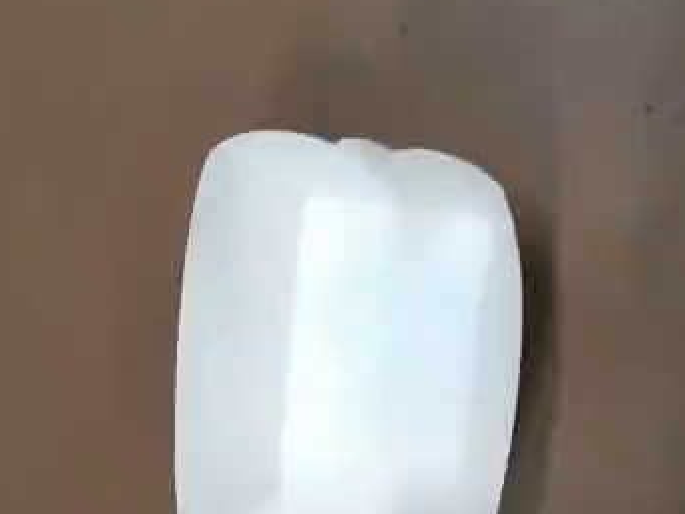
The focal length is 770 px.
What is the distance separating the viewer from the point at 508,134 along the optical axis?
24.4cm

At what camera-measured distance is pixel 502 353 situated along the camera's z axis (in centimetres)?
23.1

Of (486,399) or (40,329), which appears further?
(40,329)

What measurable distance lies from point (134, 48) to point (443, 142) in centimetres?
12.6

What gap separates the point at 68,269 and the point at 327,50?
0.461ft

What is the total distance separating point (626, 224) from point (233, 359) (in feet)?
0.432

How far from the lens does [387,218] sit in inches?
9.71

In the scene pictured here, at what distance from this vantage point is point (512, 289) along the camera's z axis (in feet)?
0.735

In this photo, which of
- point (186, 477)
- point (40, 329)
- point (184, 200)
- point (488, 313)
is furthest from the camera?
point (40, 329)

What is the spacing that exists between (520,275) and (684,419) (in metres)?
0.067

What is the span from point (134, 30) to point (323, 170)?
10.8 cm

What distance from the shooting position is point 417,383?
10.19 inches

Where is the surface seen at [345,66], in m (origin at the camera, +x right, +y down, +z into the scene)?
(0.002, -0.063, 0.266)

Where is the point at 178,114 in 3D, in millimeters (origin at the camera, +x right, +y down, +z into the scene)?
(-60, -52, 295)

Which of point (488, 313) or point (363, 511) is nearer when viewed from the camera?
point (488, 313)

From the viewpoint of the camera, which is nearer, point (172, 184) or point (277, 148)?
point (277, 148)

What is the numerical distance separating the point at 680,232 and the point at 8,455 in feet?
0.955

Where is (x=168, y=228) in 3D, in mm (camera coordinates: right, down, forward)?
(-66, -10, 301)

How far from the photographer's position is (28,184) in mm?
327

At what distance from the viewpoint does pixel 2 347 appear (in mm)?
340

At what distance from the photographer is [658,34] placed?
0.224m

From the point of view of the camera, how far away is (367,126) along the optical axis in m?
0.265

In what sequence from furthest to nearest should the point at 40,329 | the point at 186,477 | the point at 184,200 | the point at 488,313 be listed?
the point at 40,329
the point at 184,200
the point at 186,477
the point at 488,313
